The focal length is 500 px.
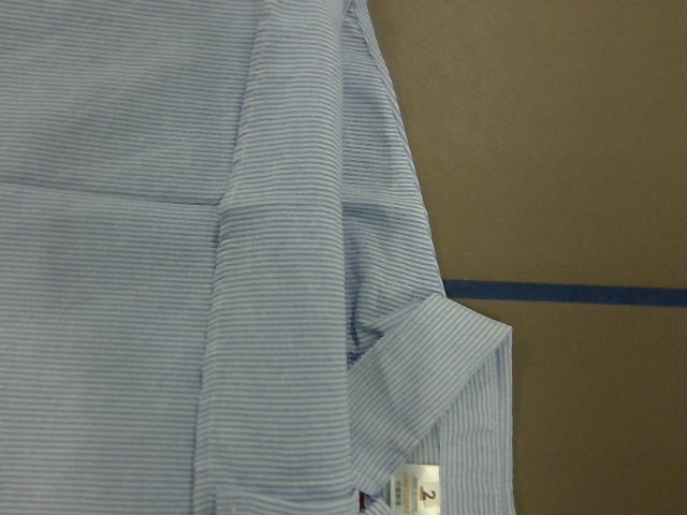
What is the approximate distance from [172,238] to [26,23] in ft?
0.470

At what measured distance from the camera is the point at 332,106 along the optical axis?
0.246 meters

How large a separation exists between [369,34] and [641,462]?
0.878ft

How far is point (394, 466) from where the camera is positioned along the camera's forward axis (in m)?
0.234

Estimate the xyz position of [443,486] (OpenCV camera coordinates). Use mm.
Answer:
(47, 110, 236)

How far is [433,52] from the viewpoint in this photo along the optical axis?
0.282 metres

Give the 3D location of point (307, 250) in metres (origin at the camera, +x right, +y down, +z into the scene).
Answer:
(-0.017, -0.002, 0.228)

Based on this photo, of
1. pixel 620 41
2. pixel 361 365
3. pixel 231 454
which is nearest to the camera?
pixel 231 454

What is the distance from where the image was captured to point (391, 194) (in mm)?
263

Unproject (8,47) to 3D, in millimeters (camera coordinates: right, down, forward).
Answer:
(-177, -110, 259)

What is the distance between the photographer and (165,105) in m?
0.257

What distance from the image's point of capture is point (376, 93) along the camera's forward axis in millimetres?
273

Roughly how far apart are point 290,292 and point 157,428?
8.7 cm

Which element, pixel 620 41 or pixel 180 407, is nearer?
pixel 180 407

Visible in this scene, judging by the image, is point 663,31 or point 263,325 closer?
point 263,325

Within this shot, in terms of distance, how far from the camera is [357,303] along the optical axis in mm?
249

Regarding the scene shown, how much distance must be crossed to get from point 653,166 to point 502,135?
0.288 feet

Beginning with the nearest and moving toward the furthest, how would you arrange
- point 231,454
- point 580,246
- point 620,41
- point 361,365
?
1. point 231,454
2. point 361,365
3. point 580,246
4. point 620,41

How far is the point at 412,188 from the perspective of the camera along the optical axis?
264mm

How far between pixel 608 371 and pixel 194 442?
20.8cm

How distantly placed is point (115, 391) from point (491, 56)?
10.42 inches

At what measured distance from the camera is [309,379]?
21.9cm

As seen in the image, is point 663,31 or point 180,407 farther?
point 663,31
